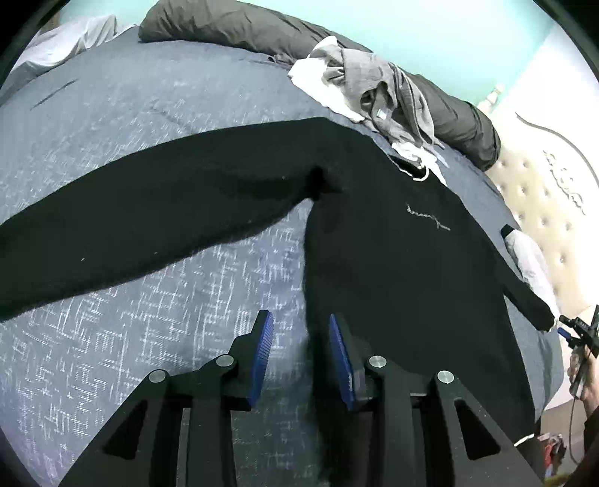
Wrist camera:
Query: How far away does pixel (187, 196) sit from the point where this was shot (millimetres)?
Result: The depth is 169 millimeters.
Query: If I'm looking through this camera, how far away is pixel (248, 226) (millimetres)?
Result: 191 millimeters from the camera.
Query: Is pixel (480, 341) in front of pixel (349, 291), as seen from the camera? Reply YES or NO.
Result: NO
Query: Report the depth value at pixel (446, 111). (in millimetres)
Result: Depth: 742 millimeters.
Query: Find the depth of pixel (361, 109). (in millimetres)
Result: Its depth is about 480 millimeters.
Query: Is the separation between pixel (474, 127) and the camera under 2000 millimeters? Reply YES or NO.
Result: YES
Query: Calculate the distance from pixel (248, 226) to pixel (474, 127). (in millimetres)
Result: Close to 1211 millimeters.
Query: Please estimate how far pixel (480, 341) lies from pixel (187, 196). (in millimetres)
Result: Around 390 millimeters.
